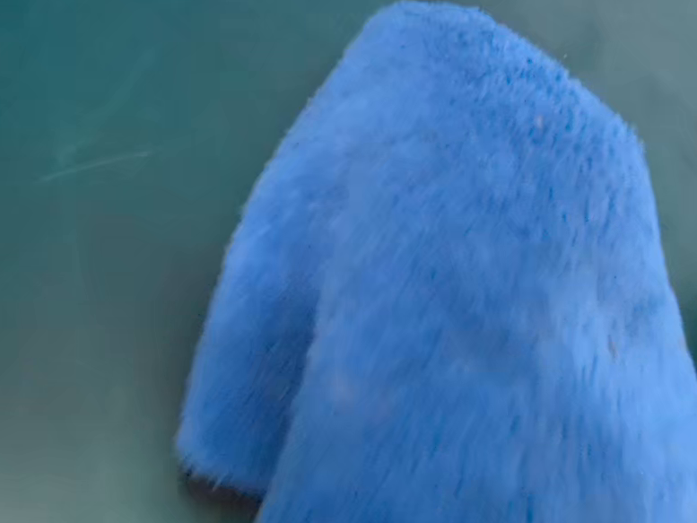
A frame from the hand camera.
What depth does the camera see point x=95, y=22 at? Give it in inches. 5.7
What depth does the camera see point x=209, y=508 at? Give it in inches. 5.5
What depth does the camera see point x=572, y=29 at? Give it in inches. 6.7
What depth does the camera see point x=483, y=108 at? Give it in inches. 4.2
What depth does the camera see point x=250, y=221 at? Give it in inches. 5.0
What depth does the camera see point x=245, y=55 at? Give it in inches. 5.9
